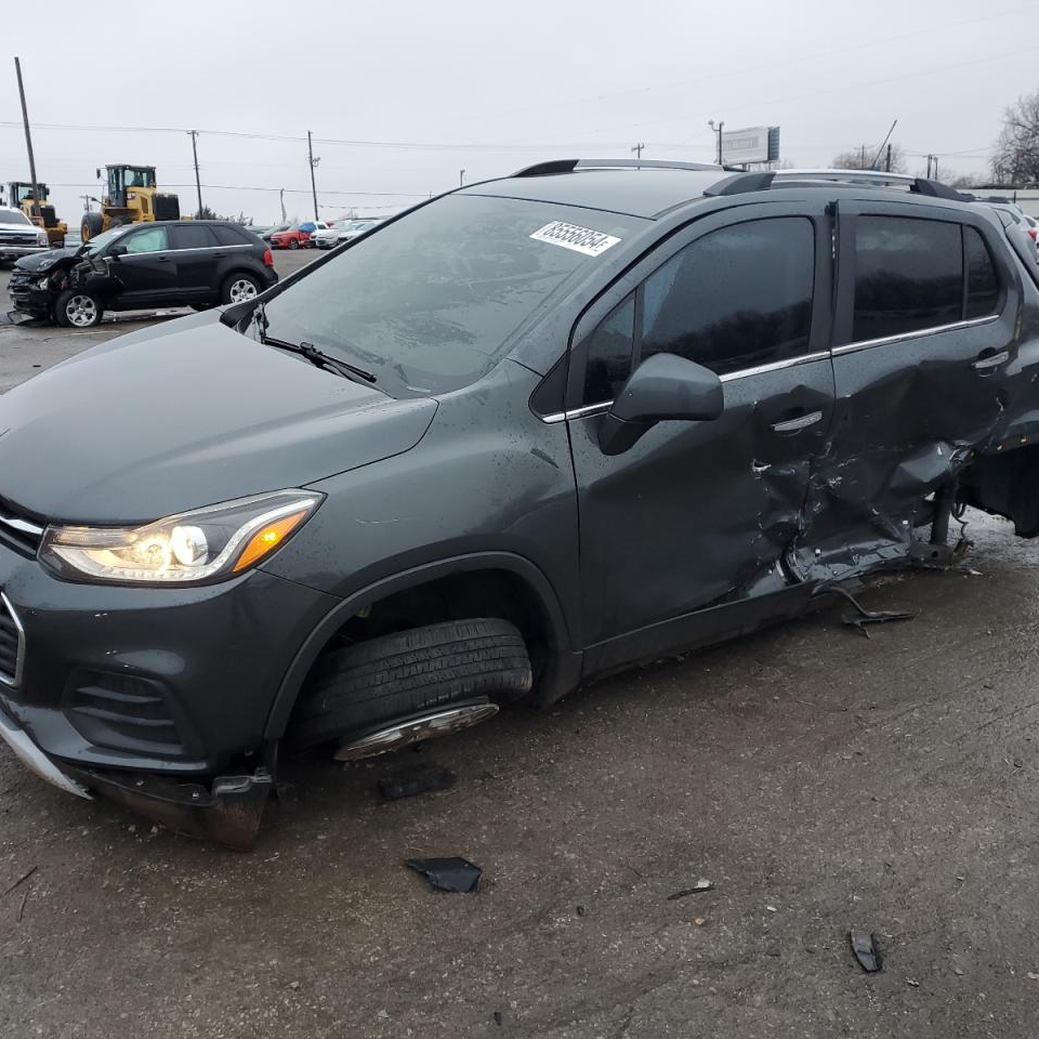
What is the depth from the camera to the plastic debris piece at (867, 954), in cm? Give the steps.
Edge pixels: (859, 930), (872, 974)
Physical size parallel to the image plane ≈ 11.4 cm
Apparent size = √((872 - 859)² + (974 - 930)²) = 46 px
Focal length ≈ 1050 px
Depth = focal length · physical size / apparent size = 1050 · 11.4 / 46 = 260.2 cm
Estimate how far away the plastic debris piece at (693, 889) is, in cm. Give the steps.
Edge pixels: (667, 898), (713, 885)
Physical size parallel to the image plane ≈ 13.0 cm
Apparent size = √((713 - 667)² + (898 - 885)²) = 48 px
Depth = focal length · physical size / apparent size = 1050 · 13.0 / 48 = 284.4 cm
